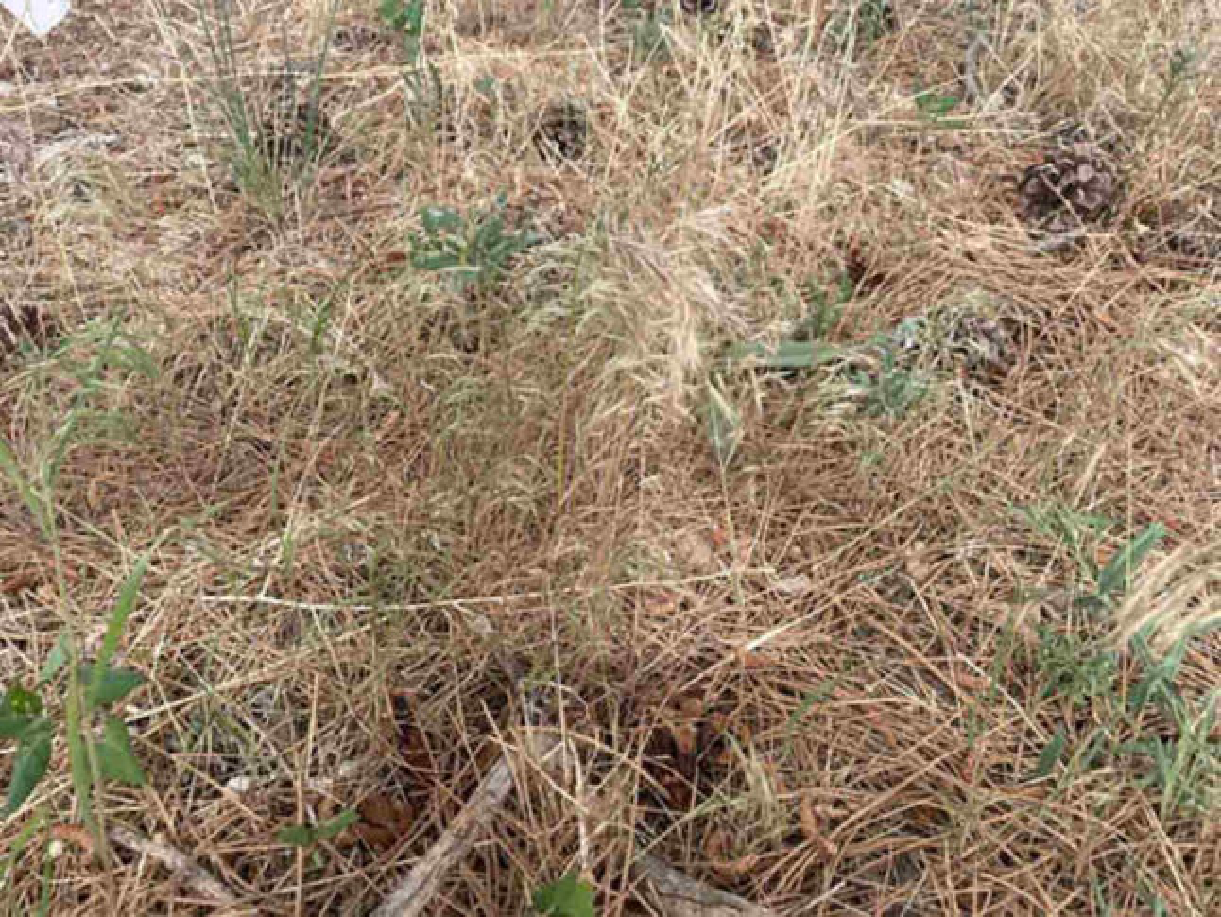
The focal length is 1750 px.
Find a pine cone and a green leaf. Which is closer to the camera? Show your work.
Pine cone: pixel (1066, 190), depth ≈ 162.5 cm
Green leaf: pixel (121, 613), depth ≈ 100.9 cm
Depths: 100.9 < 162.5
Closer: green leaf
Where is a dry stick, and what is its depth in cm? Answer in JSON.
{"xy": [174, 865], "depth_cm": 111.9}
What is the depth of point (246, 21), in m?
1.80
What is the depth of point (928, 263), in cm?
155.9
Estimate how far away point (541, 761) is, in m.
1.16
